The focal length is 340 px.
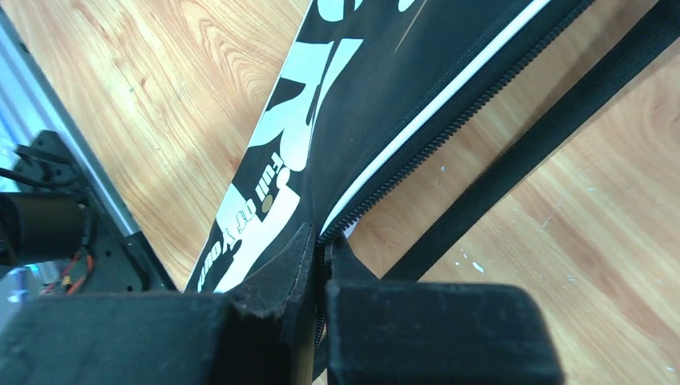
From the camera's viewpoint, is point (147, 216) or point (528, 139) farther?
point (147, 216)

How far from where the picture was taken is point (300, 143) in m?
0.223

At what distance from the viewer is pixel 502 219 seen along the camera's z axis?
22.6 cm

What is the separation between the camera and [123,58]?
32.4 cm

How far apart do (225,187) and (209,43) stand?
12.5 cm

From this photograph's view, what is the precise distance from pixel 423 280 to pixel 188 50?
0.901 feet

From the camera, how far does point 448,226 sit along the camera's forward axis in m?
0.236

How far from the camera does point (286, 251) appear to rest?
10.7 centimetres

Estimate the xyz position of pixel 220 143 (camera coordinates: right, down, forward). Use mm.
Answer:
(-98, -39, 291)

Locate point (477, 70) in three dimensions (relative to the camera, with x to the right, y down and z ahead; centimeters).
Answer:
(4.0, -3.5, 9.8)

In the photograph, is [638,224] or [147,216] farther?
[147,216]

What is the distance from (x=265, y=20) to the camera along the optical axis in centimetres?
28.0

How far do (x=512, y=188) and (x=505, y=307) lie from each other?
0.214 metres

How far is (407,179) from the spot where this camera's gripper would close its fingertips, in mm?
113

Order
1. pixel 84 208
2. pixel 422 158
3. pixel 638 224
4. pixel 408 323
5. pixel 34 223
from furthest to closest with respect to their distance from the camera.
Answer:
pixel 84 208
pixel 34 223
pixel 638 224
pixel 422 158
pixel 408 323

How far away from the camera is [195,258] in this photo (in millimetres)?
296

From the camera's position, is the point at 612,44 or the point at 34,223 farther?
the point at 34,223

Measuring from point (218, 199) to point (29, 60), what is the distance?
11.11 inches

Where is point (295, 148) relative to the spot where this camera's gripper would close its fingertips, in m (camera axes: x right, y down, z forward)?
(-0.021, -0.045, 0.076)

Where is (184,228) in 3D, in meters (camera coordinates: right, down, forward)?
(-0.133, 0.033, 0.300)

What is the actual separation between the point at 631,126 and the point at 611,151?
0.060 ft

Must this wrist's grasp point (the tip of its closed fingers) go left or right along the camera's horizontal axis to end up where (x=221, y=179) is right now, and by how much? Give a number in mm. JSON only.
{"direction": "left", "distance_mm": 91}

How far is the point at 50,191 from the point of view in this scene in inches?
13.25

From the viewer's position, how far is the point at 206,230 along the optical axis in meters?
0.293

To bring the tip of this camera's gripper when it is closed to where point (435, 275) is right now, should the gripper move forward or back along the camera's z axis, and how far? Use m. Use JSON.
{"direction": "forward", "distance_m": 0.089}

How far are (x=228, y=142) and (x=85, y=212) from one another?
0.515 feet

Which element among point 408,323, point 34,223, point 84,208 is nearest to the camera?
point 408,323
